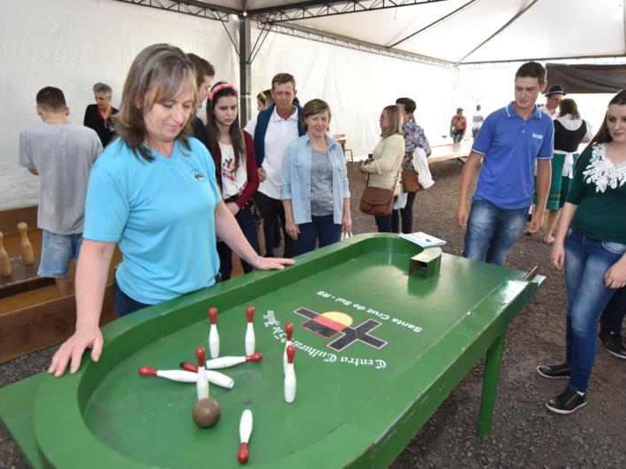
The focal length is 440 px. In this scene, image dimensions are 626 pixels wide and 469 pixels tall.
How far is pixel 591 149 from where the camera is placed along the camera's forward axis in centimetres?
226

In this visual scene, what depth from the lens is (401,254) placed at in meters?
2.54

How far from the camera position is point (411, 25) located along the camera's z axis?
1000cm

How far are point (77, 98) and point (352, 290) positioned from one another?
5.19 metres

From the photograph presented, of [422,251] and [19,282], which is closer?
[422,251]

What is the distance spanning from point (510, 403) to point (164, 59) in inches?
101

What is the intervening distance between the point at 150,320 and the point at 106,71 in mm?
5456

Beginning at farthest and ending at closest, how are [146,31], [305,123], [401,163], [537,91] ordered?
1. [146,31]
2. [401,163]
3. [305,123]
4. [537,91]

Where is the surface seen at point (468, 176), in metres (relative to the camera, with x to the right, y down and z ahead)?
(1.14, -0.43, 3.20)

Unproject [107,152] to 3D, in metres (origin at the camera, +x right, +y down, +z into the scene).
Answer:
(-0.65, -0.26, 1.37)

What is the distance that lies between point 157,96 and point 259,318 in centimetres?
91

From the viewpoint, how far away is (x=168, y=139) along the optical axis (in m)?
1.45

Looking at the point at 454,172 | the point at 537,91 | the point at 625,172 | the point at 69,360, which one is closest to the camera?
the point at 69,360

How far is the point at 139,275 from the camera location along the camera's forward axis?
1606mm

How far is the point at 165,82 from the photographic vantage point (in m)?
1.32

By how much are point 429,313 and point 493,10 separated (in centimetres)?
994

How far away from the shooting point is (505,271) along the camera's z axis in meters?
2.25

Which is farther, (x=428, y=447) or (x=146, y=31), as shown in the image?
(x=146, y=31)

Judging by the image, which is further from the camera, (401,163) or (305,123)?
(401,163)

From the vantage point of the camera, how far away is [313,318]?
1777mm

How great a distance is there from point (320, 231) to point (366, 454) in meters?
2.49

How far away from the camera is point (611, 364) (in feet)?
9.84

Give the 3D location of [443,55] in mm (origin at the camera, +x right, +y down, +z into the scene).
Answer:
(3848, -5277, 12887)
